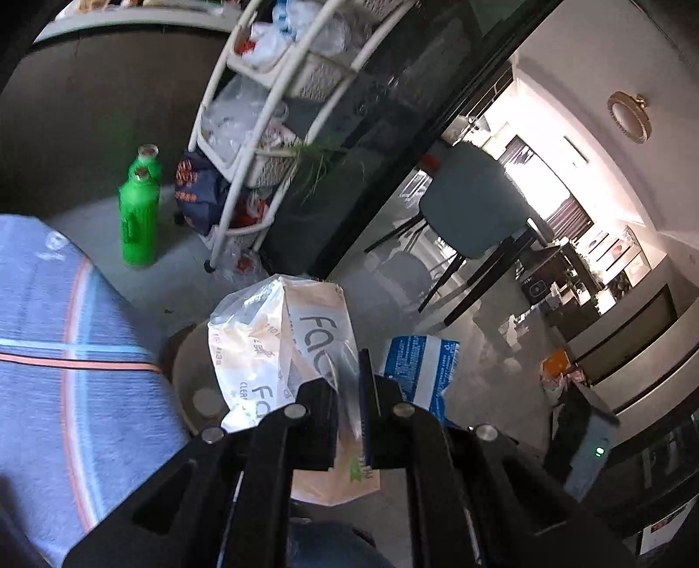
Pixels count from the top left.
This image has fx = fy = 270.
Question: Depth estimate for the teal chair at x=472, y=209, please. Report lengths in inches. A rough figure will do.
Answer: Approx. 44 inches

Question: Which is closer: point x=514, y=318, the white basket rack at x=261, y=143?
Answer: The white basket rack at x=261, y=143

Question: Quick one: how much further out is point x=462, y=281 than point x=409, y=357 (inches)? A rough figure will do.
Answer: Approx. 75 inches

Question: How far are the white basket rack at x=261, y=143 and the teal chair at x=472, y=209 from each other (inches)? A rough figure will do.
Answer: Approx. 37 inches

